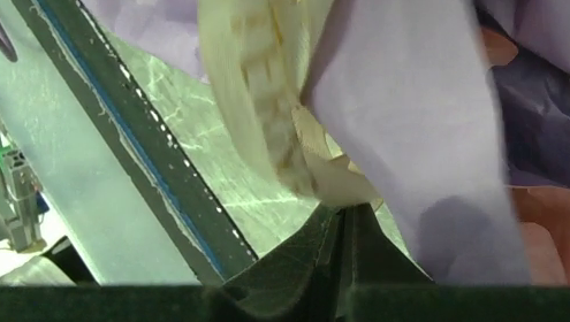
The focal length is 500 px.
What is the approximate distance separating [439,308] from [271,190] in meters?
0.263

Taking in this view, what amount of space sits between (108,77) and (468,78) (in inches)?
15.40

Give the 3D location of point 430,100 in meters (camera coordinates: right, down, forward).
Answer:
(0.021, -0.009, 0.069)

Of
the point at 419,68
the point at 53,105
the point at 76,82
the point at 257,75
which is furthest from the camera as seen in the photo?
the point at 53,105

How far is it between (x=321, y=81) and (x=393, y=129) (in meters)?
0.015

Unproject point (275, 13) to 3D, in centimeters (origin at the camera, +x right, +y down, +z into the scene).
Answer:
(-0.1, -2.5, 8.6)

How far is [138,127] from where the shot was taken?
1.350 feet

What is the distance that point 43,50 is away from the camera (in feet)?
1.680

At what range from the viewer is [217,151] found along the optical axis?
1.071 ft

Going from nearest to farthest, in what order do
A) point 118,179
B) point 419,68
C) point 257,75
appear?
point 419,68 → point 257,75 → point 118,179

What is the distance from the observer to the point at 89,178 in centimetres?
59.1

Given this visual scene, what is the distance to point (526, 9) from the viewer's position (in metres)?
0.097

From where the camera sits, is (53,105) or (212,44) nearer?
(212,44)

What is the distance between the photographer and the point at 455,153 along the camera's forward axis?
69mm

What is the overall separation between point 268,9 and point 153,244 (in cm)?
45.6

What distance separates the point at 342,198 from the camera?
0.400 feet

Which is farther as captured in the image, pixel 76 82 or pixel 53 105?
pixel 53 105

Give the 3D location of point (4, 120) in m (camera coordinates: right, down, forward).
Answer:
(-0.427, -0.065, 0.843)

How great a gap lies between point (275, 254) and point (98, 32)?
34.7 cm

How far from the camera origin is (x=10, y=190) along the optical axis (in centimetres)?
95.6

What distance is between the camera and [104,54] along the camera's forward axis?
40.4 centimetres
